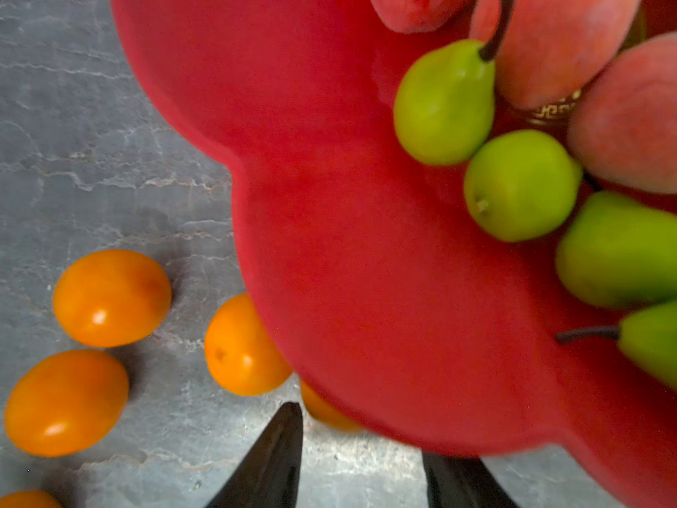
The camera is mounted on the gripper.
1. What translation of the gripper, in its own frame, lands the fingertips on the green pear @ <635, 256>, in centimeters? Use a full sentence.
Seen from the gripper's frame, the fingertips reach the green pear @ <635, 256> by moving 6.7 cm to the right, 5.6 cm up and 0.1 cm forward.
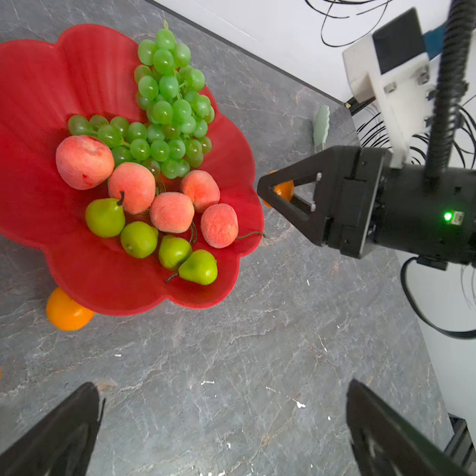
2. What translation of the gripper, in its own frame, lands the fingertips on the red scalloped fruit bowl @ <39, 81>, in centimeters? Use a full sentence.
Seen from the gripper's frame, the fingertips reach the red scalloped fruit bowl by moving 15.0 cm to the left, 9.8 cm up and 18.6 cm forward.
